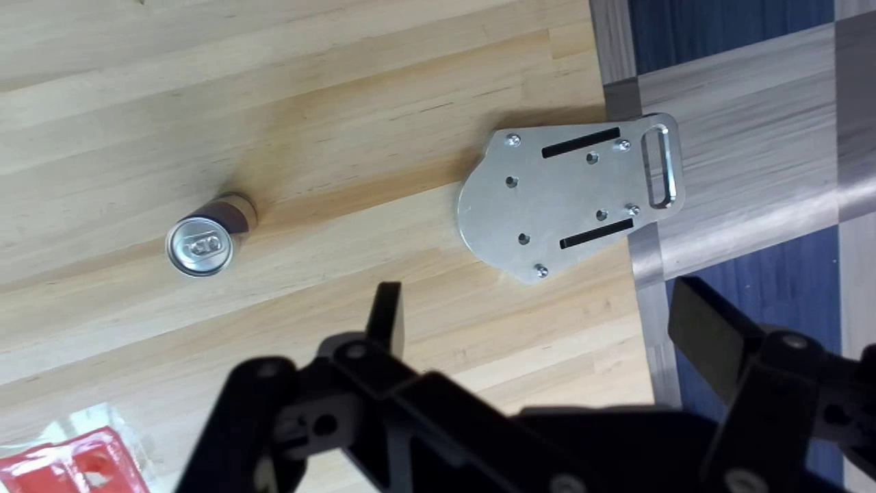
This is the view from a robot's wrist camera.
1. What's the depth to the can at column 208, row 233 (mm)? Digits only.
409
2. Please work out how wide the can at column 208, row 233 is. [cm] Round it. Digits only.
5
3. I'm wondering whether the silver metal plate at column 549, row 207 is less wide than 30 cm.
yes
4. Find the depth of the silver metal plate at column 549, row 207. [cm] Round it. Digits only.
58
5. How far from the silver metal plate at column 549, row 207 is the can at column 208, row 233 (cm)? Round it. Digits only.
36
